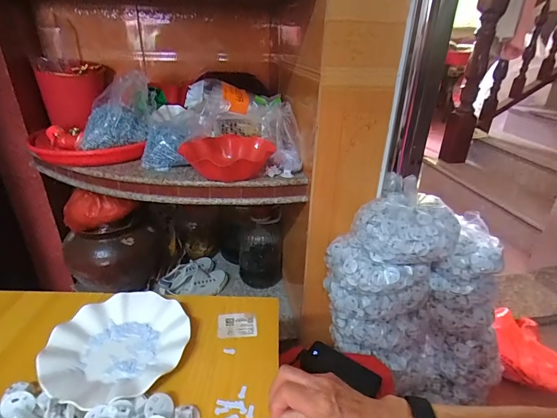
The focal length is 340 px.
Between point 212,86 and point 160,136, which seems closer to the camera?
point 160,136

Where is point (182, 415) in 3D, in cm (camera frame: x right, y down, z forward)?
(-10.6, 22.9, 37.7)

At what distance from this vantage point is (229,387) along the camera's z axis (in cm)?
43.1

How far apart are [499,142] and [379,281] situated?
1801 millimetres

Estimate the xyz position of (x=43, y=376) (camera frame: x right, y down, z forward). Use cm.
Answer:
(-28.8, 20.5, 41.8)

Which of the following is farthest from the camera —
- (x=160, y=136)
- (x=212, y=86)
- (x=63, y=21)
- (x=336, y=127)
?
(x=63, y=21)

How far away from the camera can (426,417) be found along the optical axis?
34.8 cm

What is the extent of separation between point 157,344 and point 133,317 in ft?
0.235

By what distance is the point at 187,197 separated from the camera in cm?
83.6

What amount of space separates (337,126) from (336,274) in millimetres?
337

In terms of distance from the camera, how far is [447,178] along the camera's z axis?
78.01 inches

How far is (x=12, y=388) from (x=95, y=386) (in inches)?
3.64

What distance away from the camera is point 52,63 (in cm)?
105.7

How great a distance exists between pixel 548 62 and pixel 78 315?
2.529 metres

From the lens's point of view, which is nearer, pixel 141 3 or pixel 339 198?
pixel 339 198

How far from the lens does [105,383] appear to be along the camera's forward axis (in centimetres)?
42.6

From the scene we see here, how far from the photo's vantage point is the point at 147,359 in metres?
0.460

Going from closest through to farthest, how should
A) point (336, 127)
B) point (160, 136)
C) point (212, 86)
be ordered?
point (336, 127)
point (160, 136)
point (212, 86)

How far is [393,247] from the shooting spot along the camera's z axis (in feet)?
2.265

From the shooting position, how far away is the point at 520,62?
192.0 centimetres

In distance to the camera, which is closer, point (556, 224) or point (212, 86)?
point (212, 86)

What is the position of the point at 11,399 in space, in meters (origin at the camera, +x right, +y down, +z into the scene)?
(-0.301, 0.215, 0.384)

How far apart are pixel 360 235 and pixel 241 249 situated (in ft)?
2.381
